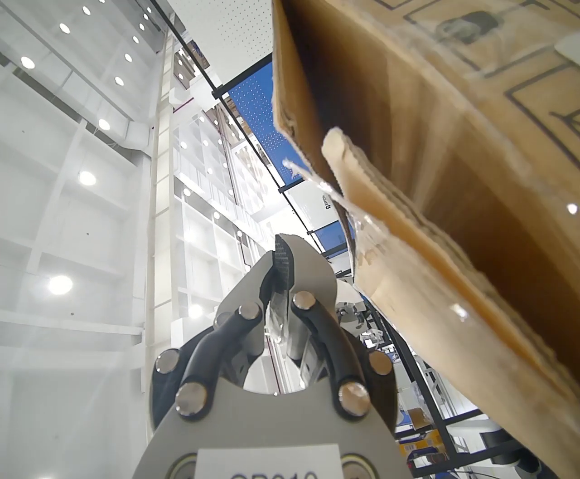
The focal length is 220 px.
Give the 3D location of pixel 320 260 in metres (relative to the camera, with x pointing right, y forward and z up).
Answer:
(0.018, 0.101, -0.011)

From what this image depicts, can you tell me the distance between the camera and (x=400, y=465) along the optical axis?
0.05 metres

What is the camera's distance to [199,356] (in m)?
0.07

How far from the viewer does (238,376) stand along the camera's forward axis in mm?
79

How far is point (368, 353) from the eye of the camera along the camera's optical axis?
0.07 meters

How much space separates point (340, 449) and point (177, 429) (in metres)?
0.04

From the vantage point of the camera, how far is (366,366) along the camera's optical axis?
0.216 ft

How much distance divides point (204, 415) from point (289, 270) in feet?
0.19

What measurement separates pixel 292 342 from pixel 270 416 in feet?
0.11

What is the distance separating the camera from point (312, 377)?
7.7 cm

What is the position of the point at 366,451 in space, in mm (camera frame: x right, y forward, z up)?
(21, 51, -53)

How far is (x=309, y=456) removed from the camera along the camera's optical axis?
1.98 inches

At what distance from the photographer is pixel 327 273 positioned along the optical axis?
0.10 meters

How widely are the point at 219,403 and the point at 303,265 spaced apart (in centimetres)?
5.7

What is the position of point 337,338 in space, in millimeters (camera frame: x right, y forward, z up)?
(18, 70, -33)

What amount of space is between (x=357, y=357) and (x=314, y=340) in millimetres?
14

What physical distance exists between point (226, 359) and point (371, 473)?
48 millimetres

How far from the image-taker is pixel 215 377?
0.205ft
